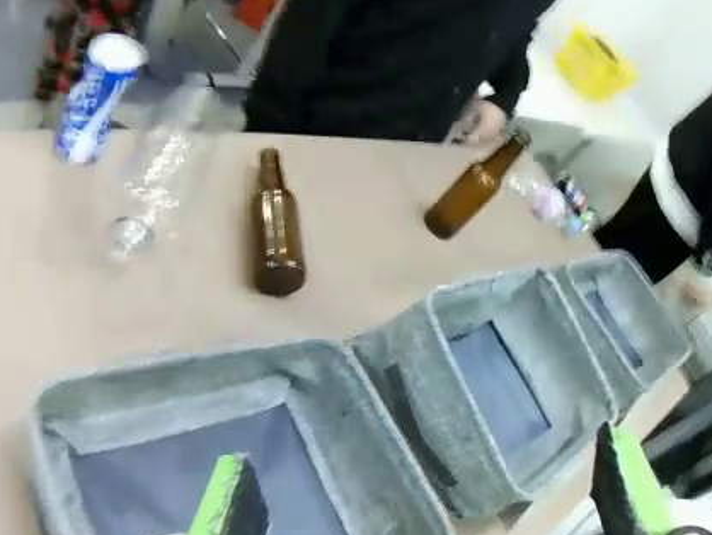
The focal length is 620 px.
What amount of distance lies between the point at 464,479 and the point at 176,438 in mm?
260

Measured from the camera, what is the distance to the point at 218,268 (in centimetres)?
60.8

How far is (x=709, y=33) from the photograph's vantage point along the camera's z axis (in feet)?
9.44

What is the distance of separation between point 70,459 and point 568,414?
58.9 centimetres

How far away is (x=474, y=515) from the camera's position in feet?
1.82

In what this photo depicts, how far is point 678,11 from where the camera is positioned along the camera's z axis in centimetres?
296.8

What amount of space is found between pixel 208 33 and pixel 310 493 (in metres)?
2.38

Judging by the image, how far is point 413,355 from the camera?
1.841ft

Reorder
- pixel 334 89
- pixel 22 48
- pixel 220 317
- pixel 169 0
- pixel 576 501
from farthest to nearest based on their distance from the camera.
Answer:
pixel 169 0, pixel 22 48, pixel 334 89, pixel 576 501, pixel 220 317

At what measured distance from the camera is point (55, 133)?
0.59 metres

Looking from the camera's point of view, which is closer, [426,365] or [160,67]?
[426,365]

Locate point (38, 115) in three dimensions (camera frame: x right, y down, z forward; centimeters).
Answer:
(-99.1, -47.8, 171.3)

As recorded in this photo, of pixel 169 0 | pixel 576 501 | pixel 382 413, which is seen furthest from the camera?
pixel 169 0

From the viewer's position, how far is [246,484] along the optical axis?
0.420ft

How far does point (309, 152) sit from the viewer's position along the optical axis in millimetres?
819

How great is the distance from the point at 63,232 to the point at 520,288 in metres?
0.55

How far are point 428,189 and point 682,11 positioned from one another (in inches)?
117.17

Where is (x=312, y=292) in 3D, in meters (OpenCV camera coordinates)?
(-0.047, 0.026, 0.661)

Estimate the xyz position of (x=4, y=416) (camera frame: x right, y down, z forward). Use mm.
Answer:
(-262, 106, 397)

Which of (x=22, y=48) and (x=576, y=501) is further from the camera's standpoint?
(x=22, y=48)

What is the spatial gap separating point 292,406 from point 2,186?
34.2 cm

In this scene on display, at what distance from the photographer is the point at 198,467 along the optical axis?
45.8 cm

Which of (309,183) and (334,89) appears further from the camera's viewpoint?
(334,89)
